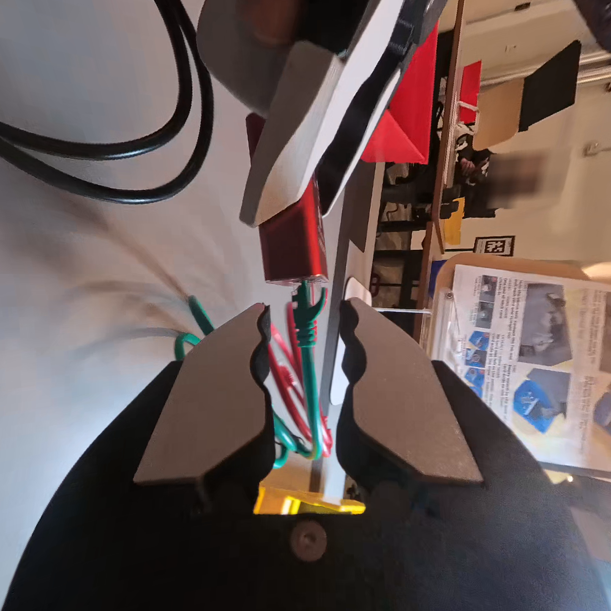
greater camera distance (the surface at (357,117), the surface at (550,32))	The surface at (550,32).
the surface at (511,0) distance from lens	4.04 meters.
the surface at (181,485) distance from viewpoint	0.06 meters.
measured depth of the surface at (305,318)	0.13 meters.
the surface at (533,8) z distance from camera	3.80 meters.
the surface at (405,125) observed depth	0.52 meters.
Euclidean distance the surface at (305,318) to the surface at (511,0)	5.98 meters.
